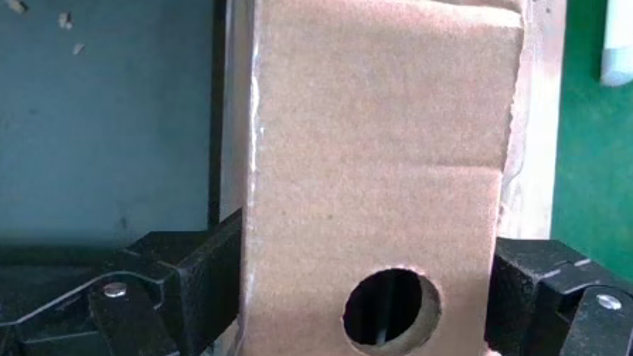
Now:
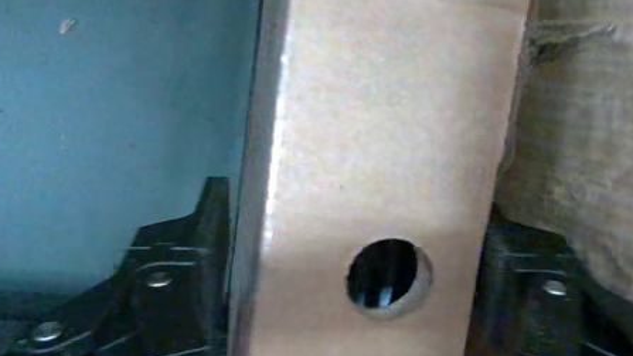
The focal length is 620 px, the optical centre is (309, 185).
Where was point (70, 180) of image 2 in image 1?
[88, 159]
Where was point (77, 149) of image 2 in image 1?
[91, 136]
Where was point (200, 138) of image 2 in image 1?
[179, 121]
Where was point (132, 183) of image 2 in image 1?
[132, 158]
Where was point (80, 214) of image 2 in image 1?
[96, 184]
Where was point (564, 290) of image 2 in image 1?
on the gripper
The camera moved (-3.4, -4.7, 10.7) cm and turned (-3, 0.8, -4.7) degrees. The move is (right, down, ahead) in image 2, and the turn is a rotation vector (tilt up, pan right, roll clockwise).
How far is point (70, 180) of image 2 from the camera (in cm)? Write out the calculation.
Same point in image 1: (88, 159)
Lens distortion: small
Corrected for the turn = (88, 159) rotated by (3, -0.8, 4.7) degrees = (81, 108)
Disparity in y = 108 - 180 = -72 px
Pixels from centre = 108 - 185 = -77 px
Depth = (focal length * move down - pixels from centre * move ahead) / disparity = (620 * (-4.7) - (-77) * 10.7) / (-72) = (-2914 - (-823.9)) / (-72) = -2090.1 / (-72) = 29.0 cm
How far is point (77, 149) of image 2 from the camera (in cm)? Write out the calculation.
Same point in image 1: (91, 136)
Lens distortion: small
Corrected for the turn = (91, 136) rotated by (3, -0.8, 4.7) degrees = (86, 85)
Disparity in y = 85 - 149 = -64 px
Pixels from centre = 85 - 185 = -100 px
Depth = (focal length * move down - pixels from centre * move ahead) / disparity = (620 * (-4.7) - (-100) * 10.7) / (-64) = (-2914 - (-1070)) / (-64) = -1844 / (-64) = 28.8 cm
